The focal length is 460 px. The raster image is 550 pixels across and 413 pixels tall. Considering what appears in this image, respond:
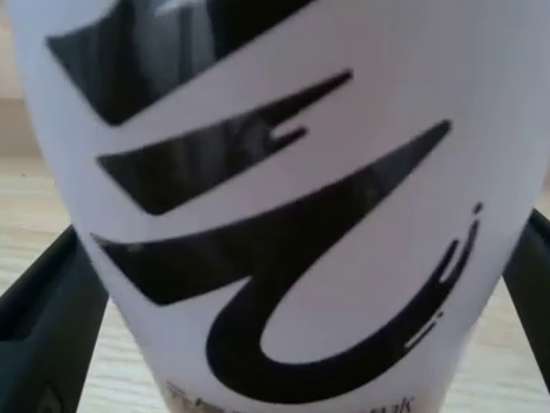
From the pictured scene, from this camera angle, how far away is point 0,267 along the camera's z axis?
265mm

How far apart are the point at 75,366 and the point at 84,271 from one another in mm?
19

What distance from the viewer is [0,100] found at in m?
0.51

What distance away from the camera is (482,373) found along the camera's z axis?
0.19 meters

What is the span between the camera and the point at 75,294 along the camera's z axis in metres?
0.09

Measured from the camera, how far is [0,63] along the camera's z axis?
19.58 inches

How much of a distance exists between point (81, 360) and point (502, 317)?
0.19m

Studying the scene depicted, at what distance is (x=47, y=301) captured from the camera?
85 mm

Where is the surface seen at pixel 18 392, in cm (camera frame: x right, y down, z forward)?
(-3.9, 2.8, 6.8)

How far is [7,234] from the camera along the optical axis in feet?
0.96

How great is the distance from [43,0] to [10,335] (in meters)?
0.06

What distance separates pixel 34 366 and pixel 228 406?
0.03 metres

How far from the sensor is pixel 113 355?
0.21 metres

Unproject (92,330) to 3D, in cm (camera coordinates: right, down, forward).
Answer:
(-3.9, 2.7, 9.6)

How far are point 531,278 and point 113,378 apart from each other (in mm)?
170

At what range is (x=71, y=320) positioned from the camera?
0.09 m

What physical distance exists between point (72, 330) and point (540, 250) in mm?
96

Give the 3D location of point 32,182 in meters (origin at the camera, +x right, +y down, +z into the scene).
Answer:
(-0.186, -0.018, 0.350)
